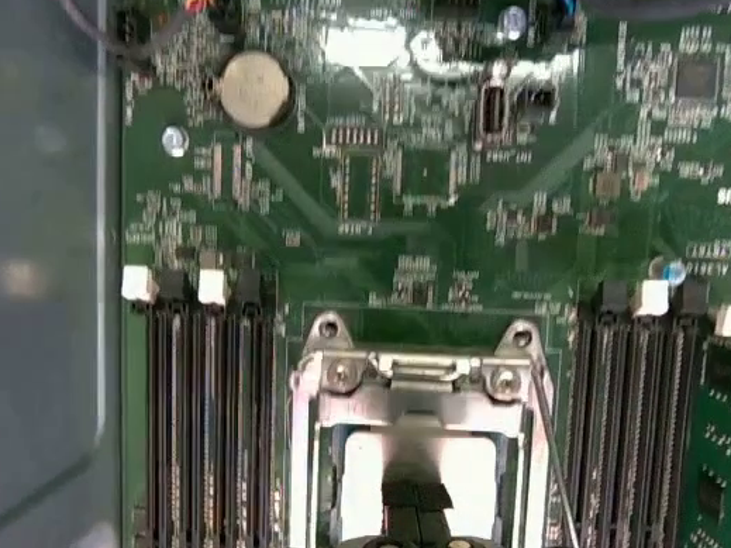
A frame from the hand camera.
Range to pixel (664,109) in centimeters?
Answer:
15.4 cm
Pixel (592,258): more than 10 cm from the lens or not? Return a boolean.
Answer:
true
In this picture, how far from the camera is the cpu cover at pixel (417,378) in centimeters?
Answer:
15.7 cm
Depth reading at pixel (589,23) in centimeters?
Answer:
15.4 cm
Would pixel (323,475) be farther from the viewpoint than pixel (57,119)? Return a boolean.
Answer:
true
